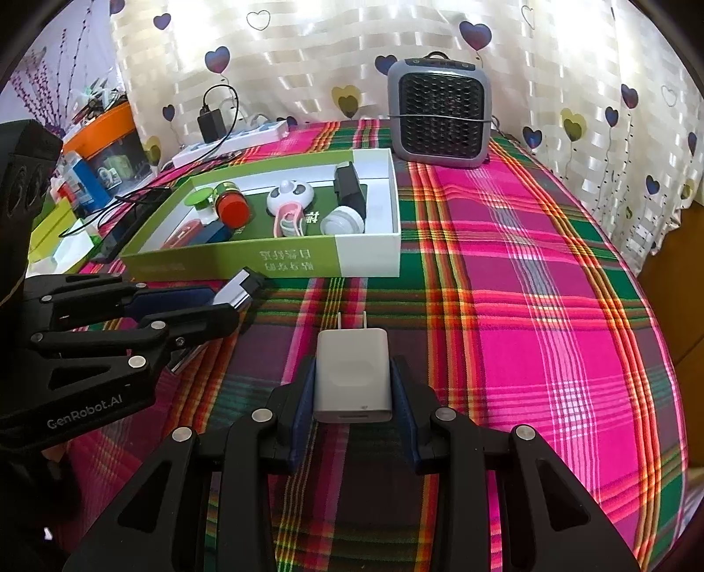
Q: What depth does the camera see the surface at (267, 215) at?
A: 9.4 inches
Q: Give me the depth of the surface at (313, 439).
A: 4.4 inches
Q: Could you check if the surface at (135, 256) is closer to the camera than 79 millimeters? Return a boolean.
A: false
